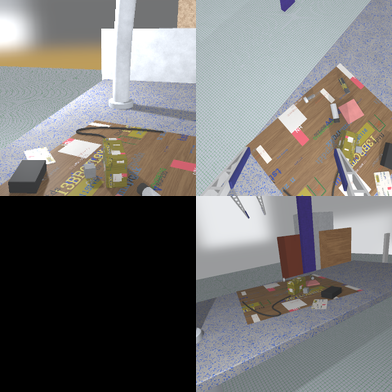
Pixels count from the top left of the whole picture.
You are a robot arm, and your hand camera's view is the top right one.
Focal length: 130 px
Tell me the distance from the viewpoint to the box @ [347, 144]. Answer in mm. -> Maybe 391mm.
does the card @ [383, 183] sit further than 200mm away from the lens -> yes
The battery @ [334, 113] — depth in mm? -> It's 452mm away.
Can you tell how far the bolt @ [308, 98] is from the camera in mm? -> Looks like 473mm.
